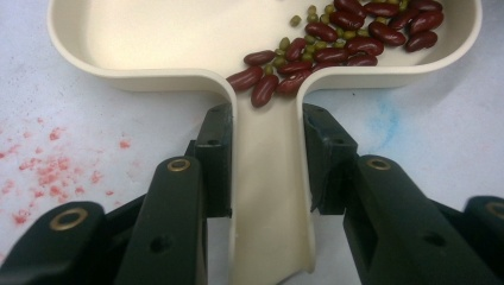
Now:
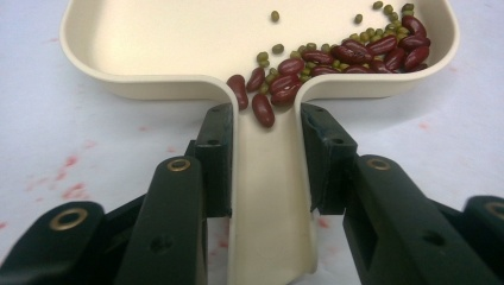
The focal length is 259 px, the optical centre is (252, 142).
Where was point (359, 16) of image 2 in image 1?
out of view
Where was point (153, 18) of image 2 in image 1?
out of view
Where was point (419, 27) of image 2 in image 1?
out of view
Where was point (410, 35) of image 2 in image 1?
out of view
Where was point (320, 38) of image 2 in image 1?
out of view
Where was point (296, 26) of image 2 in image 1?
out of view
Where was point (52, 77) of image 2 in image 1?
out of view
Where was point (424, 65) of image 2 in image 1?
moved
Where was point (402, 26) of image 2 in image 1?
out of view
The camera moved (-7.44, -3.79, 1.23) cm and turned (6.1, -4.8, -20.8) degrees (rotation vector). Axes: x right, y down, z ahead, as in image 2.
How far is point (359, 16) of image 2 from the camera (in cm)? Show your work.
Same point in image 1: out of view, so can't triangulate
Estimated depth ~ 12.9 cm
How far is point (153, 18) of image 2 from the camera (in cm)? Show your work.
Same point in image 1: out of view, so can't triangulate
Estimated depth ~ 13.3 cm
